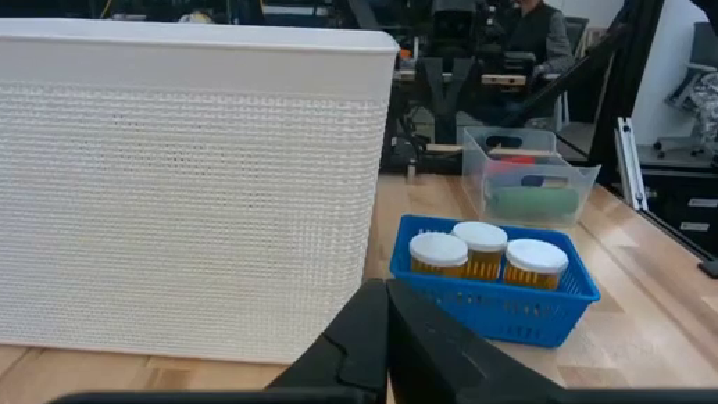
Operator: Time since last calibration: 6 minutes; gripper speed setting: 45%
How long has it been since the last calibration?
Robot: It has been 6 minutes since the last calibration.
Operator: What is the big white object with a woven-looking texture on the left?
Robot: It looks like a white plastic basket or bin with a woven pattern.
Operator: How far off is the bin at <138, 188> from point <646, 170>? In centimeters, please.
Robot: 80
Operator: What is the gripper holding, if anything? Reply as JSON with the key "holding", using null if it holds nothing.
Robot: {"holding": null}
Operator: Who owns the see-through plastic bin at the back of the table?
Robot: I can't tell from the photo who owns the see-through bin.
